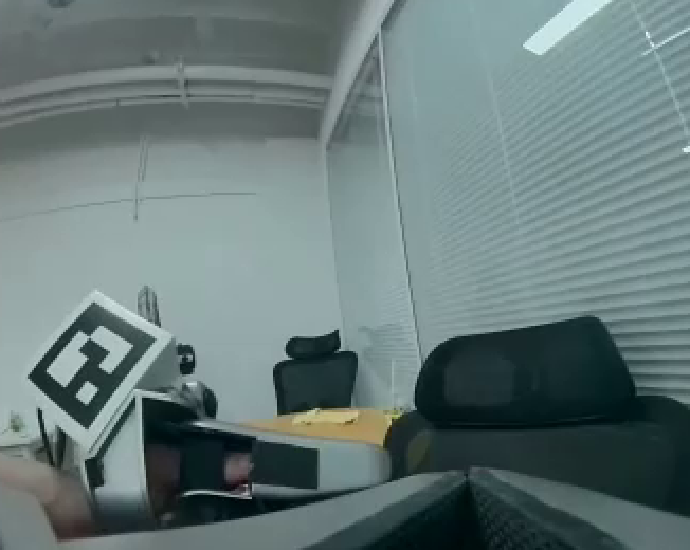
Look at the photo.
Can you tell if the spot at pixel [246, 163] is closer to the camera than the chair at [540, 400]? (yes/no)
no
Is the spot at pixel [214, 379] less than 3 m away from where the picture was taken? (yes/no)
yes
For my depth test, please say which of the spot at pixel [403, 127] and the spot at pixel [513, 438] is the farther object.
spot at pixel [403, 127]
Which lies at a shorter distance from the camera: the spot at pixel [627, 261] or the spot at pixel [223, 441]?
spot at pixel [223, 441]
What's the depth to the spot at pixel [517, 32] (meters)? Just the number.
0.563
